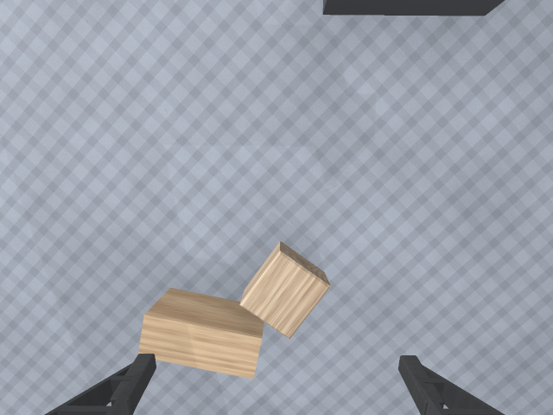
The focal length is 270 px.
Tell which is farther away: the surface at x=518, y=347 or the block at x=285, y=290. the surface at x=518, y=347
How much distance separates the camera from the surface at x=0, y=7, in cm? approximately 18 cm
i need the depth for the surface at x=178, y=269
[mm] approximately 198 mm
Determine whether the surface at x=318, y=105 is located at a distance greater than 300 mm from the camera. no
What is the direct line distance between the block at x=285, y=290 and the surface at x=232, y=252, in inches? approximately 2 in
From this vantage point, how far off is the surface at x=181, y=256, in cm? approximately 20 cm
